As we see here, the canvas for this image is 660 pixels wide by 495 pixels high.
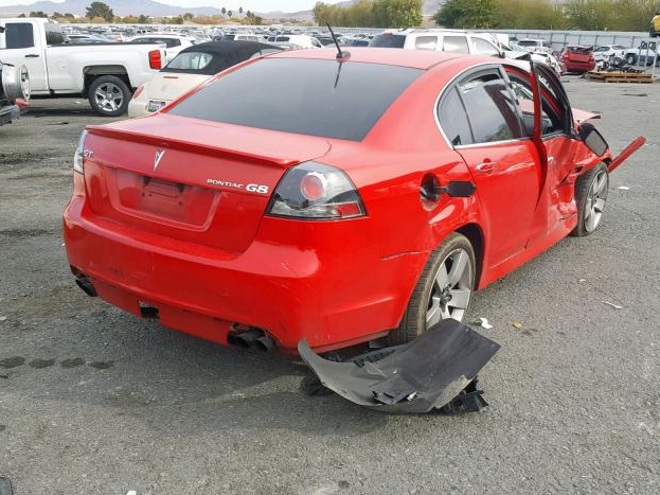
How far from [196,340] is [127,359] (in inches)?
16.4

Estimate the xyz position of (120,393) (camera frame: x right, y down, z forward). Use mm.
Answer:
(-1016, 708, 3551)

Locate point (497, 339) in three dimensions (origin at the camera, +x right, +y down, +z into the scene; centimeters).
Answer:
(99, 54, 433)

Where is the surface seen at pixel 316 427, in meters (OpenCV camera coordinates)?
(-0.06, 0.81, 3.30)

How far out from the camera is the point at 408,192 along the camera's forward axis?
351 cm

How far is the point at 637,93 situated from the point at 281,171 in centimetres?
2389

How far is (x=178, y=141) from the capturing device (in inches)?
135

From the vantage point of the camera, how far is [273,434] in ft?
10.6

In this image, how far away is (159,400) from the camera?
350cm

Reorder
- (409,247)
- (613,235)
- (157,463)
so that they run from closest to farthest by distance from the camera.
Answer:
(157,463), (409,247), (613,235)

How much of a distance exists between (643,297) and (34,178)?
6.74 meters

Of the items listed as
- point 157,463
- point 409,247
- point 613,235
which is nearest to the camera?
point 157,463

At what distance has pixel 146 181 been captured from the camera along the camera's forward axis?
3.50m

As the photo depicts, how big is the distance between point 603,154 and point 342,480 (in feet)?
14.5

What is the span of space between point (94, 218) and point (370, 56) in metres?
1.93

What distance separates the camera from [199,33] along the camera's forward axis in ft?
245

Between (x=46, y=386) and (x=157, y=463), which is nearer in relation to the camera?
(x=157, y=463)

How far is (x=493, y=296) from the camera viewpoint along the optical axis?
5045mm

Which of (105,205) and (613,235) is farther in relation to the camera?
(613,235)

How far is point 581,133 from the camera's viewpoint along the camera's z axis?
570 centimetres

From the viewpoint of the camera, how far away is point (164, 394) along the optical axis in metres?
3.55

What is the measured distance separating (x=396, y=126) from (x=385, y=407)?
1406 mm
